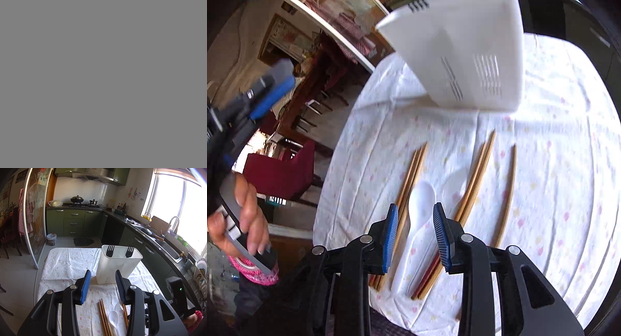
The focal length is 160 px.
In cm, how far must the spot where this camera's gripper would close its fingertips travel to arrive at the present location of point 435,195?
7.8

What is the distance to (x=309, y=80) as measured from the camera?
1356 mm

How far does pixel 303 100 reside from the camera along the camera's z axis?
53.02 inches

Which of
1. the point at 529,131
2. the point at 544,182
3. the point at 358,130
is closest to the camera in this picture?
the point at 544,182

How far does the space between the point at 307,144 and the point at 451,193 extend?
1554 mm

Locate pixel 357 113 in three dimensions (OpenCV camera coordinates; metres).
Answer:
(-0.136, -0.141, 0.362)

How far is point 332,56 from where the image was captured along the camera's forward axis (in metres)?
1.176

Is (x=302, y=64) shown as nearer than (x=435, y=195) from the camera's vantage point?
No

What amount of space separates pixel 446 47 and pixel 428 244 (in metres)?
0.225

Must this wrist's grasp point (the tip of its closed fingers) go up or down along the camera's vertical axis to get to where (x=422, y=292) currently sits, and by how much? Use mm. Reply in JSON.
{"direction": "down", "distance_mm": 120}

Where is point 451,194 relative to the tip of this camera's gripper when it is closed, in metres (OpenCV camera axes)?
(0.047, -0.007, 0.063)

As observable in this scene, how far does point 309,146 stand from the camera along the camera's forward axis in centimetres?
128.0

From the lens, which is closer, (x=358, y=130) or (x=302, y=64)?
(x=358, y=130)

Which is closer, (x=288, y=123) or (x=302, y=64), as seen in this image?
(x=288, y=123)

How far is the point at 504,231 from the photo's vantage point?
0.481 feet

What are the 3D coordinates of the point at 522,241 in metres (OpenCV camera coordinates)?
(0.121, 0.078, 0.132)

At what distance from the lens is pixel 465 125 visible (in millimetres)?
207

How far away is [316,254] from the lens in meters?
0.061

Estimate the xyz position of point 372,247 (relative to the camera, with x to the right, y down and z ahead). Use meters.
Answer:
(-0.020, 0.039, 0.074)

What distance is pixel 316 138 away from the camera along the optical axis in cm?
226.2

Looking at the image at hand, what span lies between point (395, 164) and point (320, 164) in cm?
204.0

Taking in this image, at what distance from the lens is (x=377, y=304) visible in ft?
0.604

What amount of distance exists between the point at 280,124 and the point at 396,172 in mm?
1692

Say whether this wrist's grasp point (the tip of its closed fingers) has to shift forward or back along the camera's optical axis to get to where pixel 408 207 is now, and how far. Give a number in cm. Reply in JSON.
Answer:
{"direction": "forward", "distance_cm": 8.4}

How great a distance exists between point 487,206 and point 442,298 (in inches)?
5.12

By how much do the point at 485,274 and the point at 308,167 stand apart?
1430 mm

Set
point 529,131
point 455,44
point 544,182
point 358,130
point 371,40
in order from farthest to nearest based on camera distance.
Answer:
point 371,40
point 358,130
point 529,131
point 544,182
point 455,44
